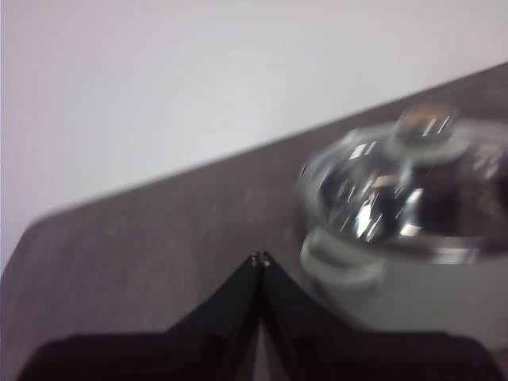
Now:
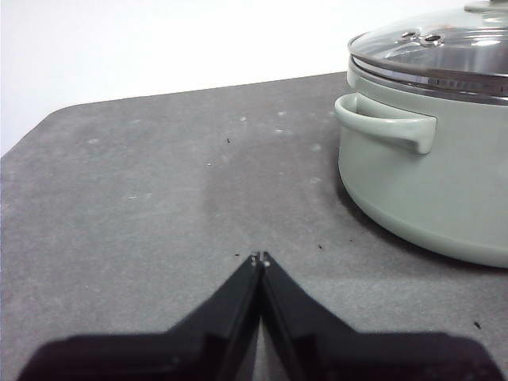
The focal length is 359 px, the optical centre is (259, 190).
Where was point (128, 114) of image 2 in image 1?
[104, 219]
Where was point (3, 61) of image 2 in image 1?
out of view
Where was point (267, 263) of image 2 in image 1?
on the gripper
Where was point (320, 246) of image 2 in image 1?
hidden
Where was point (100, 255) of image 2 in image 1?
out of view
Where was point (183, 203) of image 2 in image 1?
hidden
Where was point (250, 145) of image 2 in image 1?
[228, 240]
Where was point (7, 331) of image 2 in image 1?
out of view
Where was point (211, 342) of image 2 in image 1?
on the gripper
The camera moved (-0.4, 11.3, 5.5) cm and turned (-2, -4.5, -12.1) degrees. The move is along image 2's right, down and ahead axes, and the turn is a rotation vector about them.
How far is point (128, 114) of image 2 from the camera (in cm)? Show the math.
In image 1: (104, 219)
Lens distortion: small
Corrected for the turn = (104, 219) rotated by (2, 4.5, 12.1) degrees = (135, 177)
Shift in y = 177 - 114 = 63 px
Pixels from centre = 177 - 190 = -13 px
Depth = (focal length * move down - pixels from centre * move ahead) / shift = (359 * 11.3 - (-13) * 5.5) / 63 = (4056.7 - (-71.5)) / 63 = 4128.2 / 63 = 65.5 cm
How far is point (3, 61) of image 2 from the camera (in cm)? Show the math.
In image 1: out of view, so can't triangulate
Estimated depth ≈ 68.5 cm
